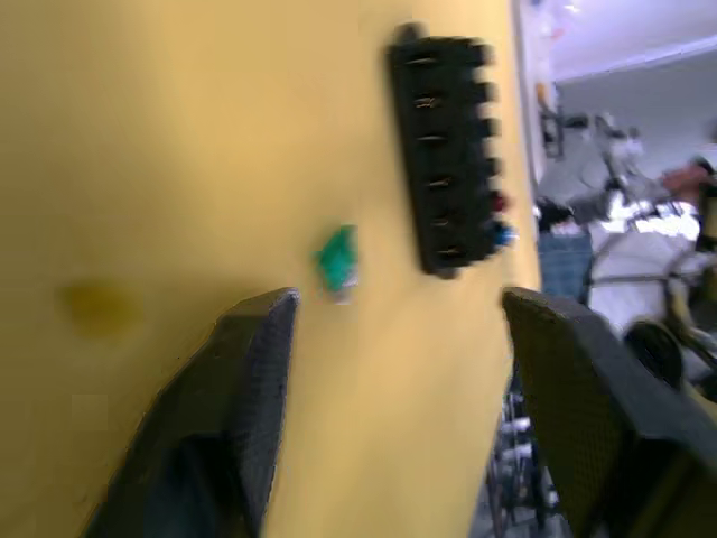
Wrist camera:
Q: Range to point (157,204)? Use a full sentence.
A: The camera is separated from point (157,204) by 3 in.
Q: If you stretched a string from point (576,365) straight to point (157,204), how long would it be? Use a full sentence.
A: The distance of point (576,365) from point (157,204) is about 3 in.
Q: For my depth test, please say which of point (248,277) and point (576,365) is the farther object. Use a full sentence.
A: Given point (248,277) and point (576,365), the farther one from the lens is point (248,277).
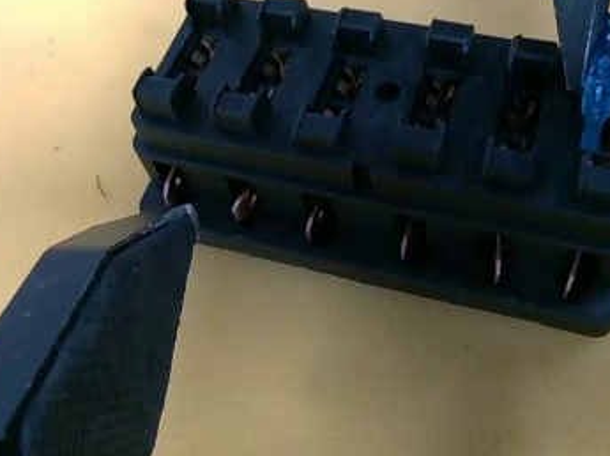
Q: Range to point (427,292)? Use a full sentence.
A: The camera is separated from point (427,292) by 5 in.
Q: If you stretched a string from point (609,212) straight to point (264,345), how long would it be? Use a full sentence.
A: The distance of point (609,212) from point (264,345) is about 3 in.
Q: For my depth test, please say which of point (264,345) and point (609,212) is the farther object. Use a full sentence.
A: Given point (264,345) and point (609,212), the farther one from the lens is point (264,345).
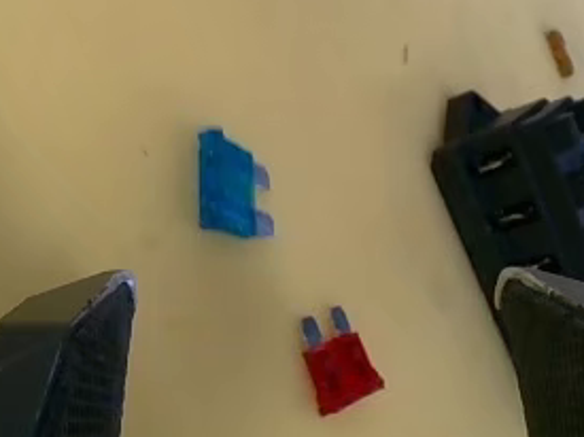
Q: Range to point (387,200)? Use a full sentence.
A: The camera is separated from point (387,200) by 8 in.
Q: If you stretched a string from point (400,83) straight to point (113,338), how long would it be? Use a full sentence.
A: The distance of point (400,83) from point (113,338) is about 7 in.
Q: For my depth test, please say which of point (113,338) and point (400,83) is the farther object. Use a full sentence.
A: Given point (113,338) and point (400,83), the farther one from the lens is point (400,83).
